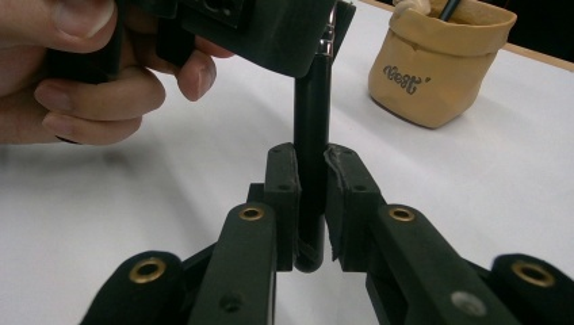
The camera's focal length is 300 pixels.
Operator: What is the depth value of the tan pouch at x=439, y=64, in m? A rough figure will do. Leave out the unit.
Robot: 0.20
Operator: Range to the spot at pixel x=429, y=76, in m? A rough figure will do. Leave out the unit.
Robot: 0.20
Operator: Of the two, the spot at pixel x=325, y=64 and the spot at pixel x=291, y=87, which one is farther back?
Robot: spot at pixel x=291, y=87
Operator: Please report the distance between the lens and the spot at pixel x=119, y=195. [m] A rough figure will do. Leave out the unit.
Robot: 0.17
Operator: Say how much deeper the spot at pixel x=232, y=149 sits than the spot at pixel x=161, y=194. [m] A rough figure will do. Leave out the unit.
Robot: 0.03
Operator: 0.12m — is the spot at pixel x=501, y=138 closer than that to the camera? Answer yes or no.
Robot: No
